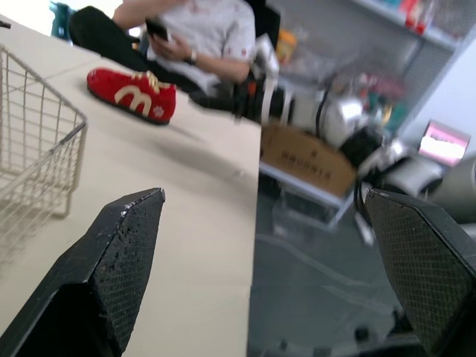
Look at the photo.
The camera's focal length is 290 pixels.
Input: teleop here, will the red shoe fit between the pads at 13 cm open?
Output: yes
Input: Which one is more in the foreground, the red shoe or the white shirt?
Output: the red shoe
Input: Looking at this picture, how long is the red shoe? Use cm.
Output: approximately 14.6 cm
